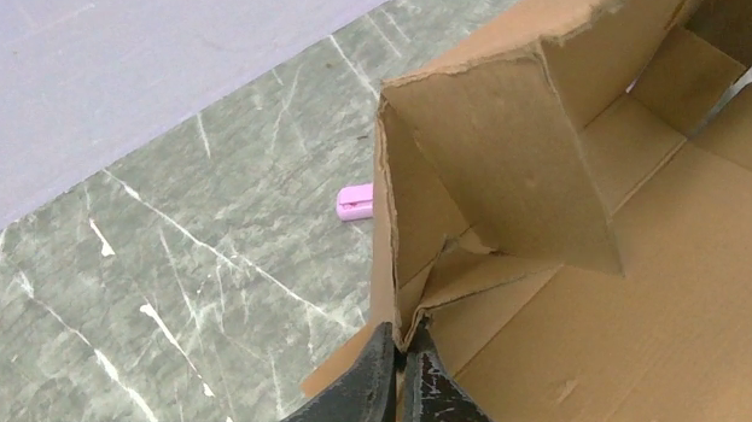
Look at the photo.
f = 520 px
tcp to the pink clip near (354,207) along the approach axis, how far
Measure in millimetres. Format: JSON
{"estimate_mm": 183}

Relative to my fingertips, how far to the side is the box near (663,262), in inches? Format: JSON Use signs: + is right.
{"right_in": 5.7}

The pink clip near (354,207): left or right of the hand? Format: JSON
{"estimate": "left"}

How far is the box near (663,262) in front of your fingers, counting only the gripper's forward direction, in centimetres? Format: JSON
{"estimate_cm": 12.5}

